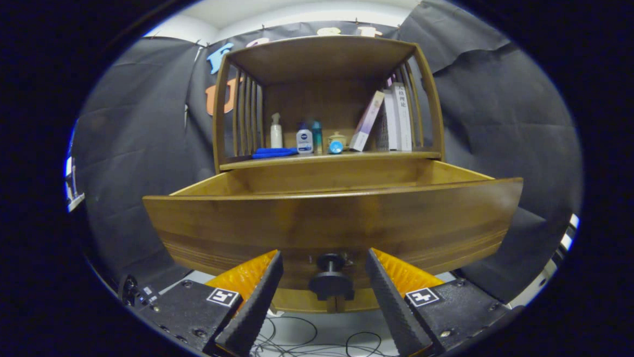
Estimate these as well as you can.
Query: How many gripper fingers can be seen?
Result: Two fingers
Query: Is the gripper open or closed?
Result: The gripper is open.
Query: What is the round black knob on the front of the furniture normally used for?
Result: Pulling the drawer open
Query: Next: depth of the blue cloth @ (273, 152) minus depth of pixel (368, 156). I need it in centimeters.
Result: 21.5
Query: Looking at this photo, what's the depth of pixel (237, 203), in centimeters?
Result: 14.4
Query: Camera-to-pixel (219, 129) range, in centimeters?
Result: 36.8
